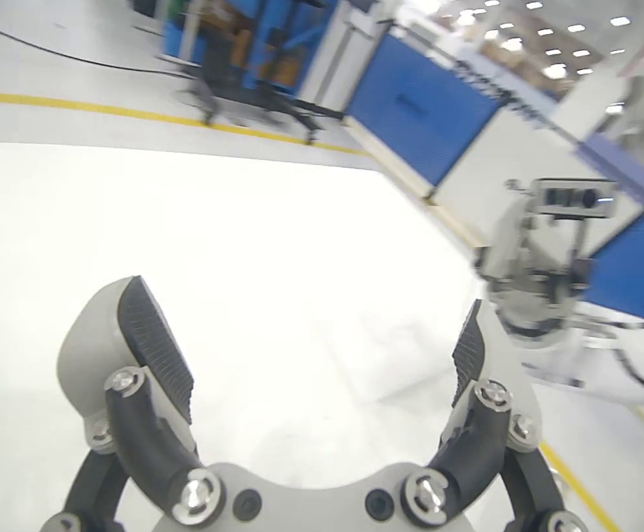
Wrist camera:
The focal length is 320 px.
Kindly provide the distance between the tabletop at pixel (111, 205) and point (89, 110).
roughly 1.84 m
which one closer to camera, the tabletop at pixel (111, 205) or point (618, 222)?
the tabletop at pixel (111, 205)
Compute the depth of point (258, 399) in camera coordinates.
roughly 0.27 m
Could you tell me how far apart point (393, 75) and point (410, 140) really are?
roughly 0.69 m
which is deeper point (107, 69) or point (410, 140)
point (410, 140)
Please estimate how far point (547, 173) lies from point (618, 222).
roughly 0.68 m
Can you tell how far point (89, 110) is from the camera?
roughly 1.66 m
